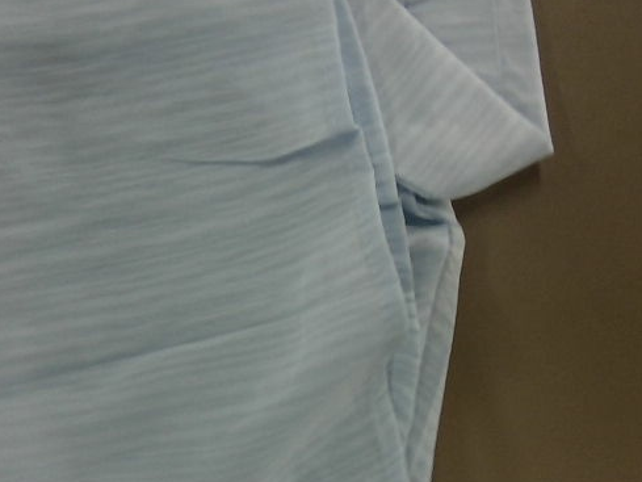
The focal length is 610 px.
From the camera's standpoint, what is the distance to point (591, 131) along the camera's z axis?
8.24 inches

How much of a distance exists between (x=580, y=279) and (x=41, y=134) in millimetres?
189

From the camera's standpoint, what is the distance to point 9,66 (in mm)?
213

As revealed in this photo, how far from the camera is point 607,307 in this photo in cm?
20.4

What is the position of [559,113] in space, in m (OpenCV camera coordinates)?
(0.084, -0.045, 0.210)

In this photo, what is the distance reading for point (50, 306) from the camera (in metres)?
0.204

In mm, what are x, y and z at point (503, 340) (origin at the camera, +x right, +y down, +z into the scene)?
(63, 34, 204)

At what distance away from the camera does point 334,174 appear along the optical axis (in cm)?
20.2

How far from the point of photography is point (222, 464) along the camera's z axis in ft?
0.652

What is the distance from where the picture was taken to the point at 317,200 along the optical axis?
0.202 metres

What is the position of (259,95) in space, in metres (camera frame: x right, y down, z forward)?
(-0.021, -0.049, 0.208)

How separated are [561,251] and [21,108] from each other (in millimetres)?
189

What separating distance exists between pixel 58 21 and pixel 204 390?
0.441 feet

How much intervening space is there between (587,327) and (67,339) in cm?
17.5

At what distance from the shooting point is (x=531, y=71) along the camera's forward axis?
0.208 metres

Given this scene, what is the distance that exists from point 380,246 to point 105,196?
9.3 cm

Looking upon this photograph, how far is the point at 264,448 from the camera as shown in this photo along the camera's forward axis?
0.201 metres

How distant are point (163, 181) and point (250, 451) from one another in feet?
0.311
